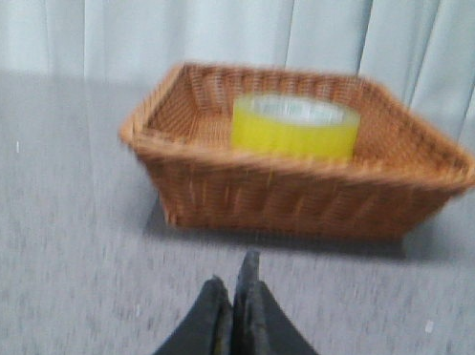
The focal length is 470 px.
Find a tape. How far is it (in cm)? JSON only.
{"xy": [303, 128], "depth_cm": 36.4}
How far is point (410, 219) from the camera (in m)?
0.32
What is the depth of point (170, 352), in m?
0.08
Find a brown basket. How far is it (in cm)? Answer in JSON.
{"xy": [405, 171], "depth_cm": 28.6}
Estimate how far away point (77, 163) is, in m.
0.42
